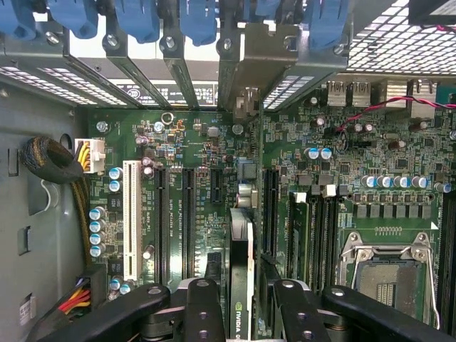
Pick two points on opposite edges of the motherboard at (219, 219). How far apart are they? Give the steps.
Real size ≈ 27.1 cm
Opposite edges: (92, 221), (442, 218)
Apparent size = √((442 - 92)² + (221 - 218)²) = 350 px
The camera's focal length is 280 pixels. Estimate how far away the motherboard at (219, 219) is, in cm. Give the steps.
Distance = focal length · real size / apparent size = 280 · 27.1 / 350 = 21.7 cm
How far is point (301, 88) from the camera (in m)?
0.137
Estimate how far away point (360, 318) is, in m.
0.087
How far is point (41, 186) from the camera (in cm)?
16.3
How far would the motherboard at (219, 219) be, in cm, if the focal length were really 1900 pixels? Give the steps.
Distance = focal length · real size / apparent size = 1900 · 27.1 / 350 = 147.1 cm
